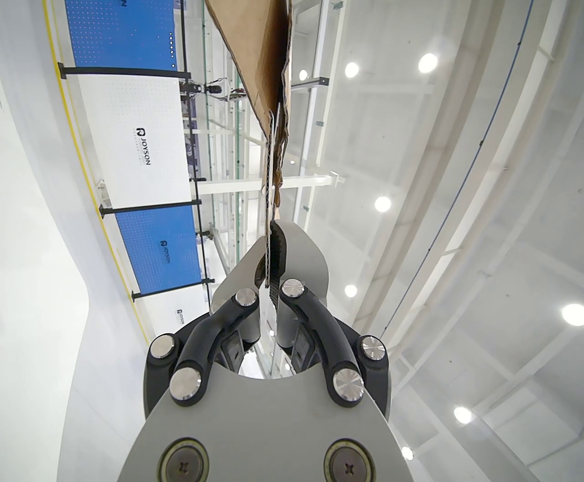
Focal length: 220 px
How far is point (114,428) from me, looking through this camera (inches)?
I'd say 73.0 in.
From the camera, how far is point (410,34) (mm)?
I'd estimate 2814 mm.
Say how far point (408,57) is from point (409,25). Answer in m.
Best guess: 0.431 m.
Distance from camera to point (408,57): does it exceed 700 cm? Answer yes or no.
no
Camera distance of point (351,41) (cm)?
It's roughly 340.8 cm from the lens.
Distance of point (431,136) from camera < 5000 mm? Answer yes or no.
yes
